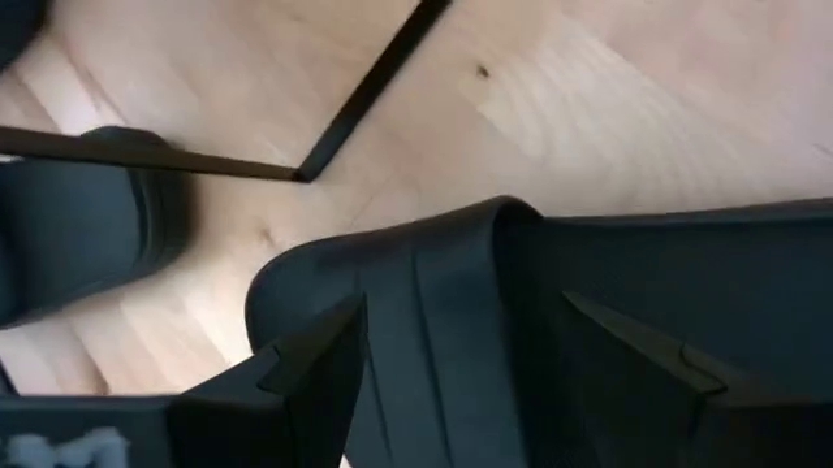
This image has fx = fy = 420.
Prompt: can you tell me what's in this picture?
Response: a close-up of a gripper's dark jaws near a black, curved piece with grooves, with a thin dark strip bent at an angle and another rounded black piece off to the left.

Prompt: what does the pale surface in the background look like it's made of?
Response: it looks like it's made of light wood.

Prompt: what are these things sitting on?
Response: a light wooden surface

Prompt: In this image, how far are the gripper's fingertips from the spot at (443, 299)?
Response: 3.1 centimetres

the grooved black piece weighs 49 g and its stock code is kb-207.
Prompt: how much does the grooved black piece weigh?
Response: the grooved black piece weighs 49 g.

